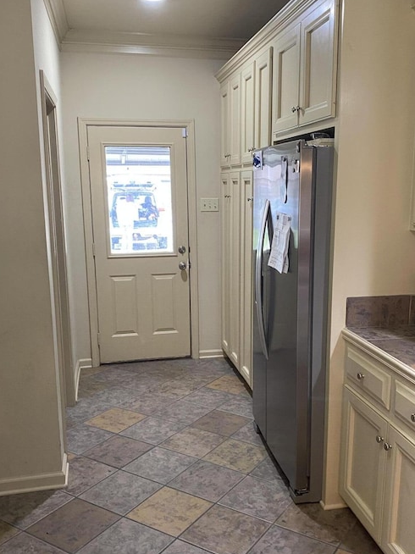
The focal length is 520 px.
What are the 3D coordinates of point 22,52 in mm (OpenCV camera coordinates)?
(-807, -978, 2345)

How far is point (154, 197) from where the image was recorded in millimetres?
4367

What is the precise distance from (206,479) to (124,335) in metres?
1.99

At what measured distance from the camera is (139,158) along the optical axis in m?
4.32

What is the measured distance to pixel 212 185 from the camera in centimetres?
444

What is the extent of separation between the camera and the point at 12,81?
236 cm

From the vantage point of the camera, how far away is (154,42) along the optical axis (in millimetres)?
4108

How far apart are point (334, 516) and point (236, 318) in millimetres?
1831

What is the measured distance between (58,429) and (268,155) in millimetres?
1734

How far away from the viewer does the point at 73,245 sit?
14.1ft

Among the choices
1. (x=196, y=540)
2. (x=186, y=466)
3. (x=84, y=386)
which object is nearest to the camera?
(x=196, y=540)

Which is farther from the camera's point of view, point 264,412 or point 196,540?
point 264,412

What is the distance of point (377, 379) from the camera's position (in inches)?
79.7

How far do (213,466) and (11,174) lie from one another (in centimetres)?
181

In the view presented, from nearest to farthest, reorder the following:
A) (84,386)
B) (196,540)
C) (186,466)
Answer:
1. (196,540)
2. (186,466)
3. (84,386)

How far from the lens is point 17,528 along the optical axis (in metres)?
2.37

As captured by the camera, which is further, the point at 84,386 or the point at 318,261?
the point at 84,386

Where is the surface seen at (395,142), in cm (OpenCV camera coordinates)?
(81, -57, 222)

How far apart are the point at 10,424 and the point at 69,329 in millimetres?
1199

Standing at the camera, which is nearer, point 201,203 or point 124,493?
point 124,493

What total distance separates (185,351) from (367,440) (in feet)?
8.62

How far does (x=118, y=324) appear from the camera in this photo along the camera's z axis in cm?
447

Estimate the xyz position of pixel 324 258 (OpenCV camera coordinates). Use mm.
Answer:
(515, -80, 2284)
